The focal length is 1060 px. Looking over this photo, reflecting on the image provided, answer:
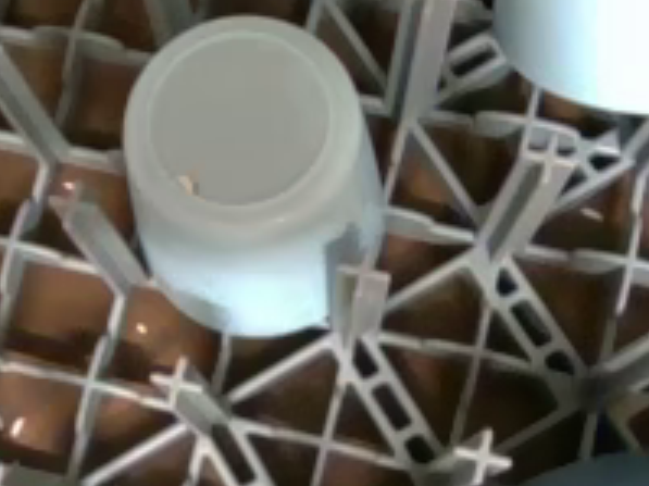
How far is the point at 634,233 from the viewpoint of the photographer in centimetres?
34.2

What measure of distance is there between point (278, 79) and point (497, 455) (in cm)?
12.7

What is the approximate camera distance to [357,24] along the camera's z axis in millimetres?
366

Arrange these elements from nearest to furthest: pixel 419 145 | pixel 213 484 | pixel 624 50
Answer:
pixel 624 50
pixel 213 484
pixel 419 145

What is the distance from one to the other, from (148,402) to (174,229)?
9.4cm

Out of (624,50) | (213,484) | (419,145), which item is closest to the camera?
(624,50)

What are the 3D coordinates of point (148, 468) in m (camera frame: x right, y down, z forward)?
(-0.056, 0.071, 0.325)

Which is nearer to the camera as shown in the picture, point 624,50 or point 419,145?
point 624,50

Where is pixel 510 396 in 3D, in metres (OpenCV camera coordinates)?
(0.056, 0.047, 0.332)

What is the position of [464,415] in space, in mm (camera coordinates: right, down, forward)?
(42, 53, 328)

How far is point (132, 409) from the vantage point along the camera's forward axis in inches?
13.05

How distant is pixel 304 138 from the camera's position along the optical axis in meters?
0.251

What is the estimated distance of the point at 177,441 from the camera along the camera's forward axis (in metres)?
0.326

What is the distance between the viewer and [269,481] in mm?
321

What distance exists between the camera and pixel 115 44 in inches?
14.02

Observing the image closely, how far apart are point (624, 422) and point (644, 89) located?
10.1 centimetres

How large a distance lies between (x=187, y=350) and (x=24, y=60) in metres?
0.116

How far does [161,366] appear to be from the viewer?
0.340 metres

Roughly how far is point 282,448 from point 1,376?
0.315ft

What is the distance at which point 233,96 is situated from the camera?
0.254 m

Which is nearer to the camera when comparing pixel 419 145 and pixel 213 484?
pixel 213 484

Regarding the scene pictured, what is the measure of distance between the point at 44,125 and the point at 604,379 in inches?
7.31
